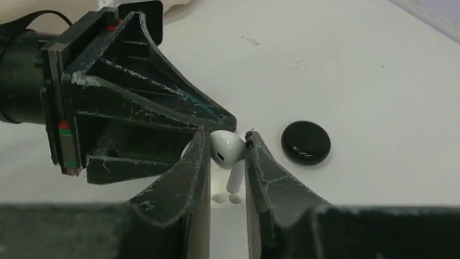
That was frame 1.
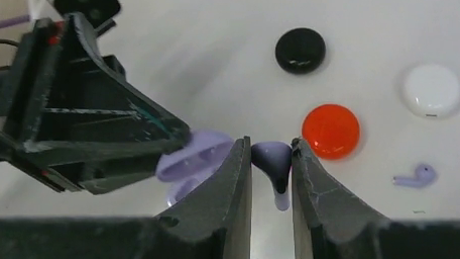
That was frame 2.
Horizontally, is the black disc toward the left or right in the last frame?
Right.
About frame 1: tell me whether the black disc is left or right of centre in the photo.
Right.
